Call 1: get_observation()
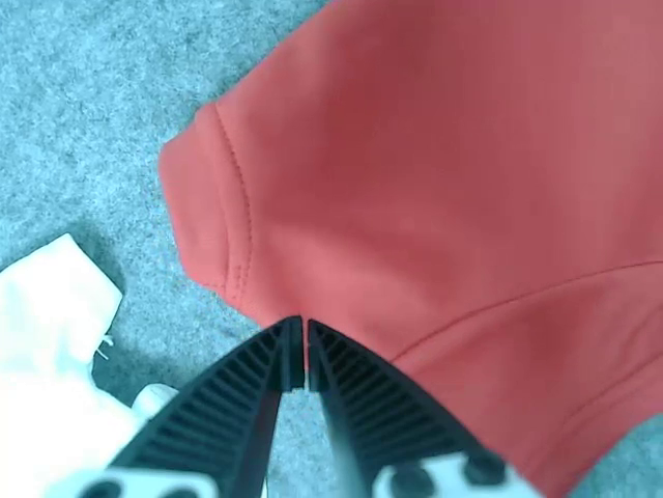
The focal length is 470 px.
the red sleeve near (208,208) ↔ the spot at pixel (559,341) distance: 6 inches.
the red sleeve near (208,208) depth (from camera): 7 inches.
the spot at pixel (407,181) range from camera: 7 inches.
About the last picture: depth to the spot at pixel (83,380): 7 inches.
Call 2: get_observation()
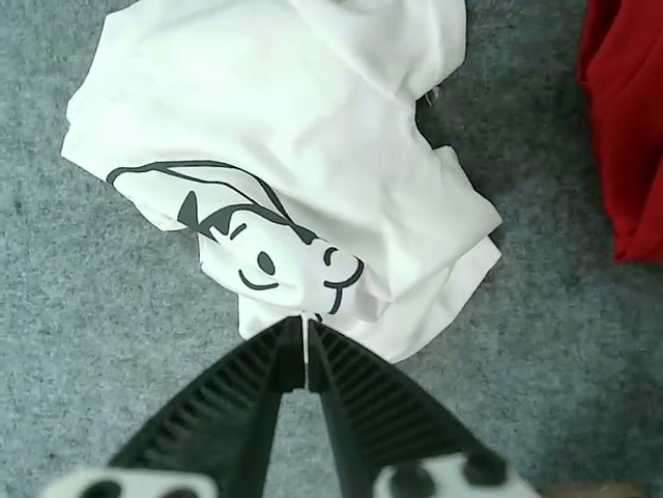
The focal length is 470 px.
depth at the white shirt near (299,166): 8 inches.
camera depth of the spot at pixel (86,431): 12 inches.
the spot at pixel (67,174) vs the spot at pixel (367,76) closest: The spot at pixel (367,76).
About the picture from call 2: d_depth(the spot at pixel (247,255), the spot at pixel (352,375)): 3 inches.
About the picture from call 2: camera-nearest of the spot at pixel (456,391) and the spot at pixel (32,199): The spot at pixel (456,391).
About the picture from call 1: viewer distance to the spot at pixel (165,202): 8 inches.
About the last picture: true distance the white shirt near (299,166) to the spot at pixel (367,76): 2 inches.
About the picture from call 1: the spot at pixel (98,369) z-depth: 8 inches.
